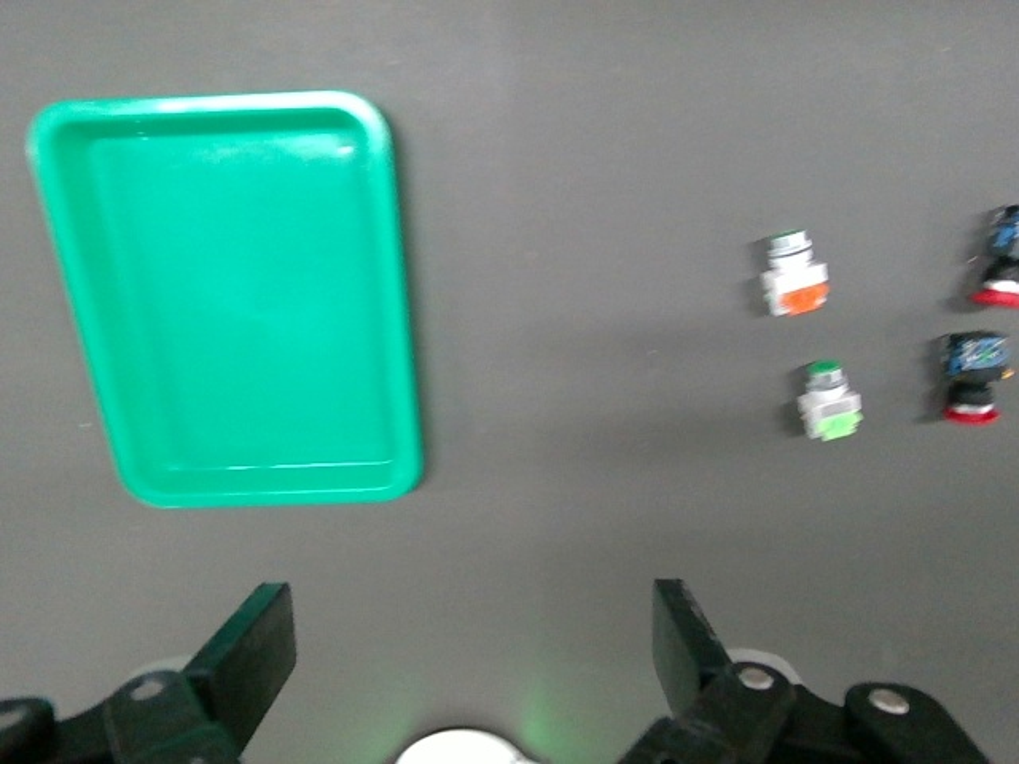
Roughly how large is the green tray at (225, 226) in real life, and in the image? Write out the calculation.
Real span ≈ 32.8 cm
Edges: (207, 98), (242, 504)
Apparent span = √((242 - 207)² + (504 - 98)²) = 408 px
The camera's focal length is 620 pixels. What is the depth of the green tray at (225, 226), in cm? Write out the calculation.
Depth = focal length · real span / apparent span = 620 · 32.8 / 408 = 49.8 cm
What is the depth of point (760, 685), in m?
0.103
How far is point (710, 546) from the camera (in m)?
0.590
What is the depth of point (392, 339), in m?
0.497
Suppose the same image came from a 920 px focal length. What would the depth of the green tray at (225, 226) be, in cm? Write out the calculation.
Depth = focal length · real span / apparent span = 920 · 32.8 / 408 = 74.0 cm
